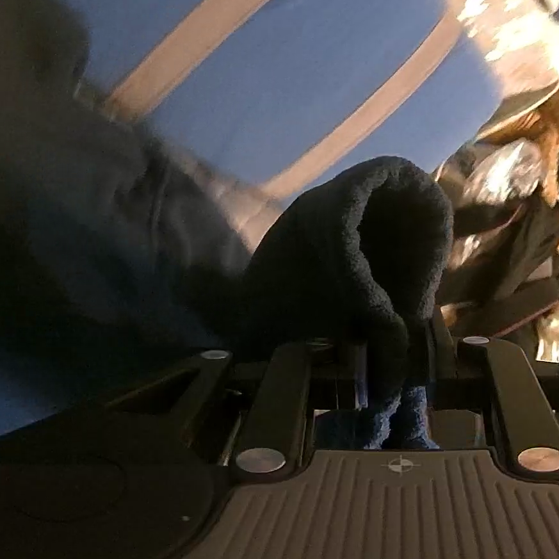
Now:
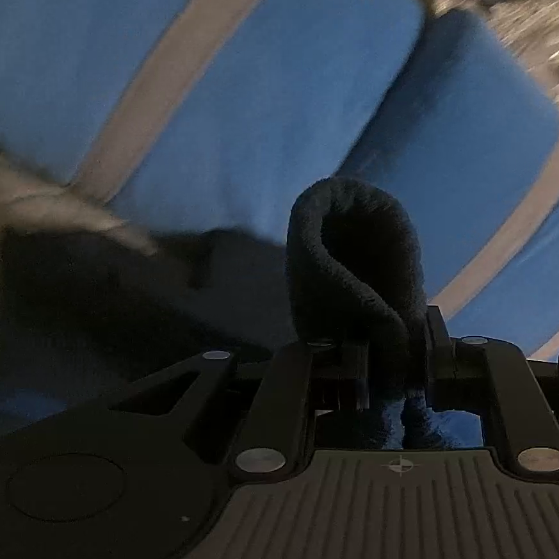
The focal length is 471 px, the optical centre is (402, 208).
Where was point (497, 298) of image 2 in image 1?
[240, 66]
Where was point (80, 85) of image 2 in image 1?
out of view
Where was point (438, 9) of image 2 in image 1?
out of view
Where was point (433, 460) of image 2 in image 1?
on the gripper
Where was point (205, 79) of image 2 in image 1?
out of view
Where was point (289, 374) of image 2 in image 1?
on the gripper
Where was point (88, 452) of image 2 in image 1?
on the gripper
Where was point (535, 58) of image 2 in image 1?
out of view
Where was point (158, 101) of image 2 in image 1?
out of view
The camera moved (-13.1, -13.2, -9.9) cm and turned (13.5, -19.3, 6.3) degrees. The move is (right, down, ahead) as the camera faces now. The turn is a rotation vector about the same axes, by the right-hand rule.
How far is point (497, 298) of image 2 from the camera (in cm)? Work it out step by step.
In image 1: (240, 66)
Lens distortion: too large to triangulate
Estimated depth: about 56.9 cm
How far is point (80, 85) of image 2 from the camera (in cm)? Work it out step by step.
In image 1: out of view, so can't triangulate
Estimated depth: about 27.4 cm
